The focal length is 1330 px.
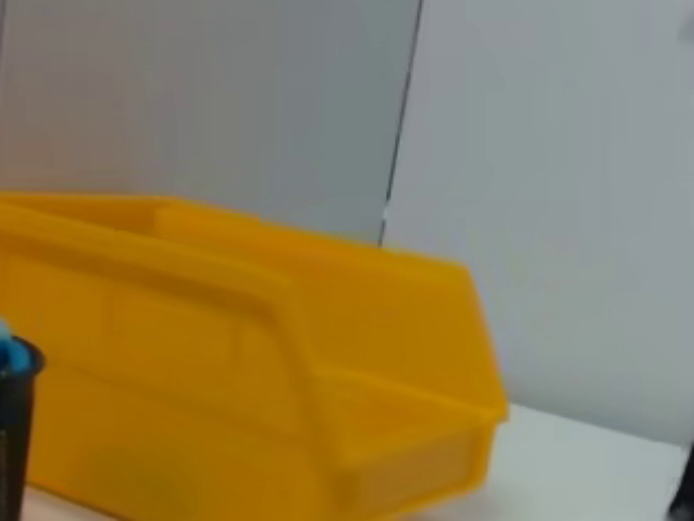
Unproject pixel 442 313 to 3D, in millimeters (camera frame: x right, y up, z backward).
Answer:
(43, -24, -600)

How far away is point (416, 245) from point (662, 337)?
0.184m

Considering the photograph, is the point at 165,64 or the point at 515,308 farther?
the point at 515,308

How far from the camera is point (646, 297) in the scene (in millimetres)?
880

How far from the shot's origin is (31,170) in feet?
2.053

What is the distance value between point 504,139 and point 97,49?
34.8 centimetres

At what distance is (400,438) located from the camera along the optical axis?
524 mm

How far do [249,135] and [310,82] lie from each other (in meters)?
0.069

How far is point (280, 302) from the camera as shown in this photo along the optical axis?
19.22 inches

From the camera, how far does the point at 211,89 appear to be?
0.738 meters

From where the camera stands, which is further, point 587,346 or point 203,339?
point 587,346

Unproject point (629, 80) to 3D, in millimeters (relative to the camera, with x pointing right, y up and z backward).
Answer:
(184, 117, -877)

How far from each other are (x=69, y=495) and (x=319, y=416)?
0.140m

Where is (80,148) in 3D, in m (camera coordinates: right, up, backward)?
(-0.128, 0.053, -0.651)

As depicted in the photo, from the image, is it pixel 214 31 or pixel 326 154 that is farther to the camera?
pixel 326 154

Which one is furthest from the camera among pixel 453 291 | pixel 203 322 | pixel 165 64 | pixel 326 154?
pixel 326 154

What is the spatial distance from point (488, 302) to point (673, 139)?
166 millimetres

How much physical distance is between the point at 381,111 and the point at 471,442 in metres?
0.391

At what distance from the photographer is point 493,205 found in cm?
92.2

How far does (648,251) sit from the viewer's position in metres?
0.878

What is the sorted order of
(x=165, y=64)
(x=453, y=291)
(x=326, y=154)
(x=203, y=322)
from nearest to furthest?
1. (x=203, y=322)
2. (x=453, y=291)
3. (x=165, y=64)
4. (x=326, y=154)

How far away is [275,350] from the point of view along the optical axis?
1.625 feet

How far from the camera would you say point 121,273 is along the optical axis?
53.3 cm
